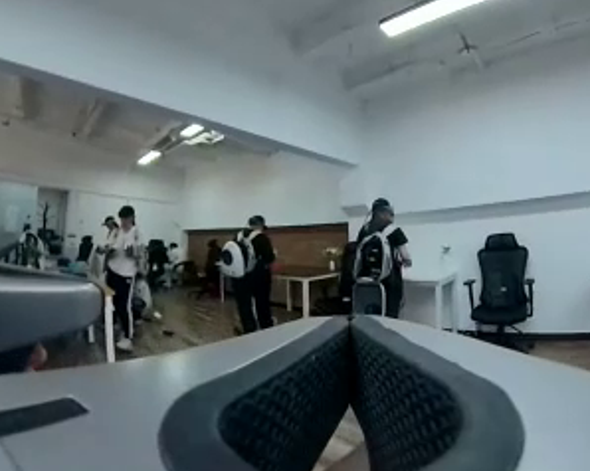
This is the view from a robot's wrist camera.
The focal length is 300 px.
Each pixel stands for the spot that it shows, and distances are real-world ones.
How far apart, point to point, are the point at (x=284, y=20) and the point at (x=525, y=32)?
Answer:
275.1 centimetres
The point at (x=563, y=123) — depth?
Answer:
219.0 centimetres
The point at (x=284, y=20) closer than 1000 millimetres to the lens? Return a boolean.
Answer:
false
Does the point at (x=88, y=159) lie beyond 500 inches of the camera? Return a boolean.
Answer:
false
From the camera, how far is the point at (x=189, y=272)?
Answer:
740.0 centimetres
